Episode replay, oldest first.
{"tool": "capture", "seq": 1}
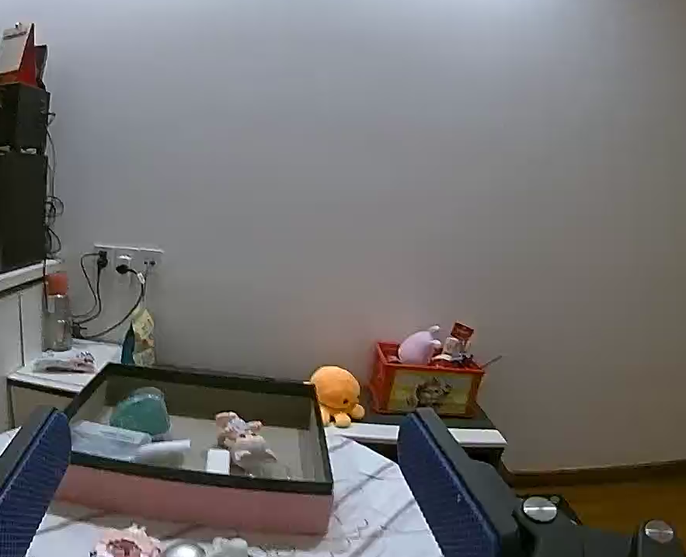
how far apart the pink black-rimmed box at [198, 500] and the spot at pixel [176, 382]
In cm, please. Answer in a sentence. The spot at pixel [176, 382] lies at a distance from the pink black-rimmed box at [198, 500] of about 24 centimetres.
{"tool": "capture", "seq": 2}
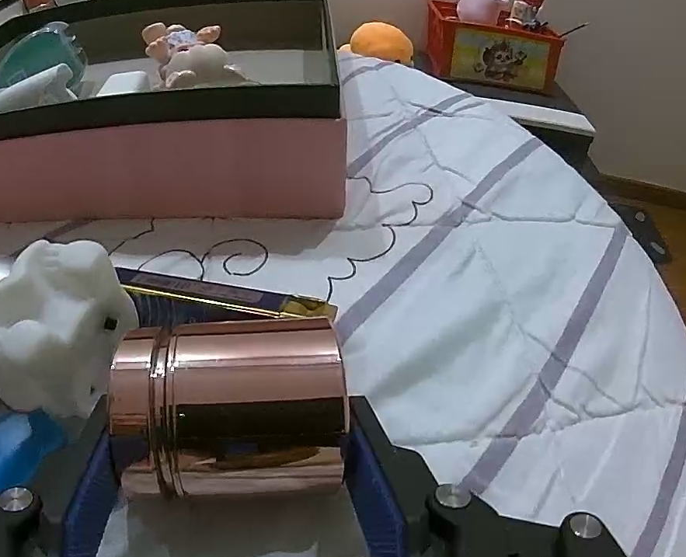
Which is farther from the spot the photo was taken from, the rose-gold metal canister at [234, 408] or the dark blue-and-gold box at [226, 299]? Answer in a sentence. Measured from the camera, the farther of the rose-gold metal canister at [234, 408] and the dark blue-and-gold box at [226, 299] is the dark blue-and-gold box.
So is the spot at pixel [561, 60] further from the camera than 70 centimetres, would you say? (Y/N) Y
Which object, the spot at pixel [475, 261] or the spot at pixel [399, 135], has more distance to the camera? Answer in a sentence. Of the spot at pixel [475, 261] and the spot at pixel [399, 135], the one with the larger depth is the spot at pixel [399, 135].
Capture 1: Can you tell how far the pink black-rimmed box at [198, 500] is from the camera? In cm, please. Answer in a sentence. From where the picture was taken, the pink black-rimmed box at [198, 500] is about 37 centimetres away.
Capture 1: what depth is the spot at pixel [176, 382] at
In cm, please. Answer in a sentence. The estimated depth of the spot at pixel [176, 382] from the camera is 58 centimetres.
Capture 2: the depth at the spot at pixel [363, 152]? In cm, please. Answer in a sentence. The distance between the camera and the spot at pixel [363, 152] comes out to 23 centimetres.
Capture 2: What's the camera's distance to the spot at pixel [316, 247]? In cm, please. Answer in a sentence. Relative to the camera, the spot at pixel [316, 247] sits at a depth of 18 centimetres.
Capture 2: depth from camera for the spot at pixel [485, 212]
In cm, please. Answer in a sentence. The estimated depth of the spot at pixel [485, 212] from the camera is 21 centimetres.
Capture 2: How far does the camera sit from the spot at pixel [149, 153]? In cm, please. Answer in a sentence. From the look of it, the spot at pixel [149, 153] is 17 centimetres from the camera.
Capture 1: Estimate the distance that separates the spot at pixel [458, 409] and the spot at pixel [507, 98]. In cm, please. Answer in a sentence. The estimated distance from the spot at pixel [507, 98] to the spot at pixel [458, 409] is 104 centimetres.
